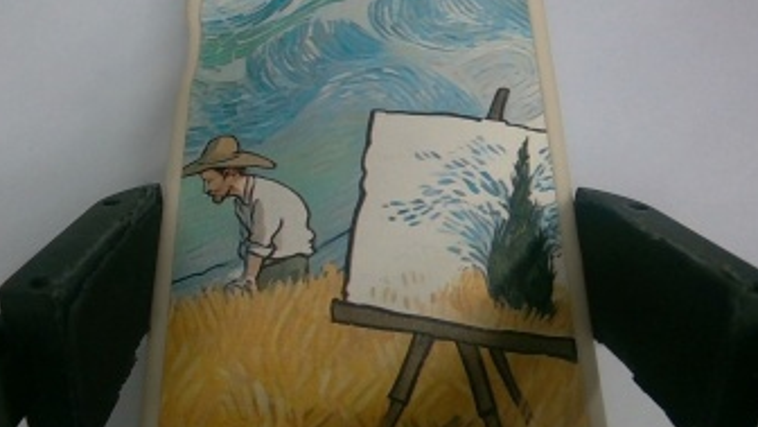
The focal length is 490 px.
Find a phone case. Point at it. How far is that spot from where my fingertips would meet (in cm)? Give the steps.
Where the fingertips would meet: at (367, 208), depth ~ 11.2 cm
Phone case: at (371, 321), depth ~ 7.2 cm
Ahead = object depth - fingertip depth = 7.2 - 11.2 = -4.0 cm
Right of the fingertips ~ -0.3 cm
Down from the fingertips ~ 1.4 cm
Total distance = sqrt(ahead**2 + right**2 + down**2) = sqrt((-4.0)**2 + (-0.3)**2 + 1.4**2) = 4.2 cm
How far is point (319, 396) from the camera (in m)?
0.069
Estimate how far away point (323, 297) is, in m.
0.074
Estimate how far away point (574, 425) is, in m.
0.069
